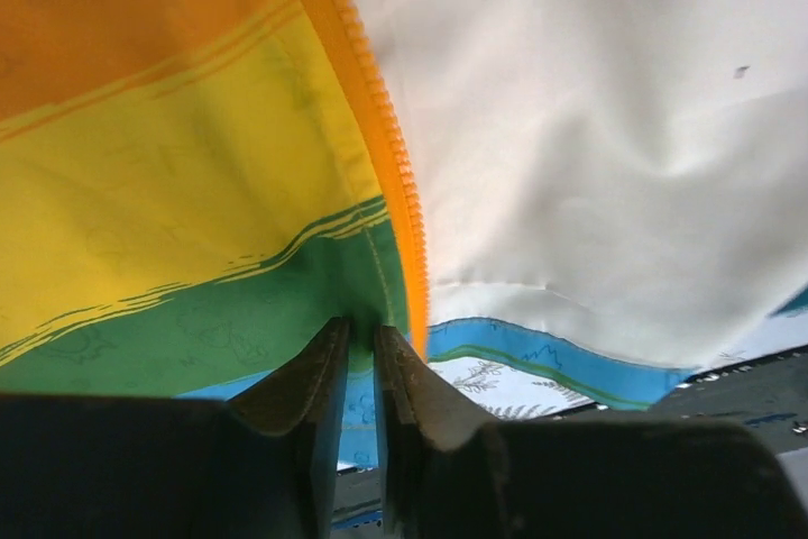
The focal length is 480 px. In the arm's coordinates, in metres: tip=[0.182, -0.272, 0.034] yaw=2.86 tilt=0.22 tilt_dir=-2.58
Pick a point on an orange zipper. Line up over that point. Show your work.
Orange zipper: at (400, 191)
Where the gripper would land: (354, 306)
Error right in the image: about 0.015 m
Error up in the image: about 0.039 m
Image right, in the arm's axes = (cos(yaw), sin(yaw)) = (cos(2.86), sin(2.86)) = (-0.961, 0.278)
Image up, in the arm's axes = (-sin(yaw), cos(yaw)) = (-0.278, -0.961)
Move = error right * image right + error up * image up = 0.015 * (-0.961, 0.278) + 0.039 * (-0.278, -0.961) = (-0.025, -0.033) m
Target = tip + move = (0.182, -0.272) + (-0.025, -0.033) = (0.157, -0.305) m
Length of the move = sqrt((-0.025)^2 + (-0.033)^2) = 0.041 m
Lined up before the move (within 0.02 m)? 0.041 >= 0.02, so no
